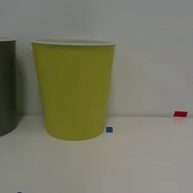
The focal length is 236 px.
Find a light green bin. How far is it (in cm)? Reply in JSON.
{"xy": [75, 89], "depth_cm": 52.4}
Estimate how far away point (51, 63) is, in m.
0.498
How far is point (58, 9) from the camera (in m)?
0.620
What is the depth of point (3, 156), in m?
0.503
